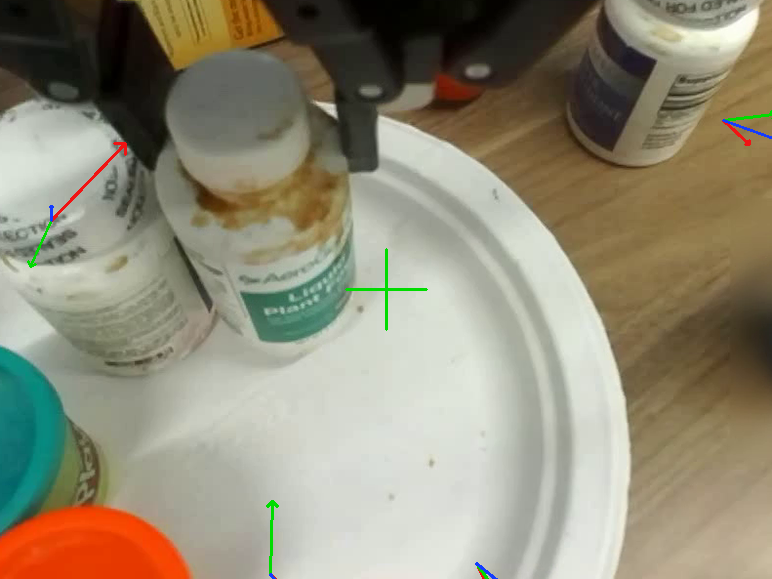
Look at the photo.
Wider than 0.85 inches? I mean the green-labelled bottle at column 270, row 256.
Yes

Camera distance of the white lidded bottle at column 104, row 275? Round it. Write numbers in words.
Seven inches

